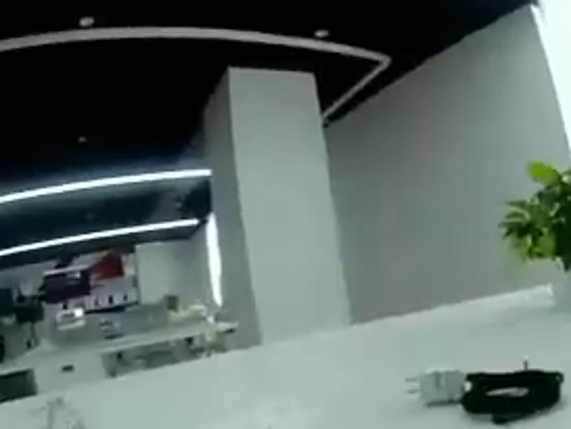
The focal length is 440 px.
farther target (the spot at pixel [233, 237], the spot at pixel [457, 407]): The spot at pixel [233, 237]
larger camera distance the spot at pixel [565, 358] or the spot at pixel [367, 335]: The spot at pixel [367, 335]
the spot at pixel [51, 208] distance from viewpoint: 486.4 centimetres
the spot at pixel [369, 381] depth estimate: 55.2 centimetres
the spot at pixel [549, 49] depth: 226.2 centimetres
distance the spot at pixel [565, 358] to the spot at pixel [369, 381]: 26.9 centimetres
